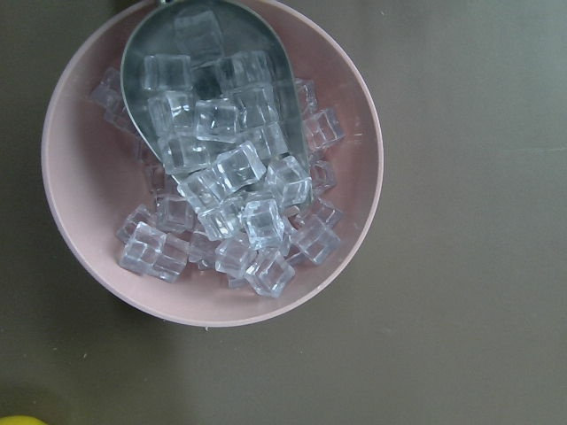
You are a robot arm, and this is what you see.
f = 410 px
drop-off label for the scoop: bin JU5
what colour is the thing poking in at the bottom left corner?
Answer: it's yellow.
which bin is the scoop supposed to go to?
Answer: bin JU5
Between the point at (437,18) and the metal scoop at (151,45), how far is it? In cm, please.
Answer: Approx. 25.2 centimeters.
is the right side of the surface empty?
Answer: yes, it's clear
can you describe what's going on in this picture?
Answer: a pink bowl full of clear ice-like cubes sits on a plain grey-brown surface. a metal scoop rests in the bowl with a bunch of the cubes in it. there's also a bit of something yellow peeking in at the bottom left corner.
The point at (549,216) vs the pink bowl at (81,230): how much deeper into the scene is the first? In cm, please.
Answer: Approx. 13.3 centimeters.
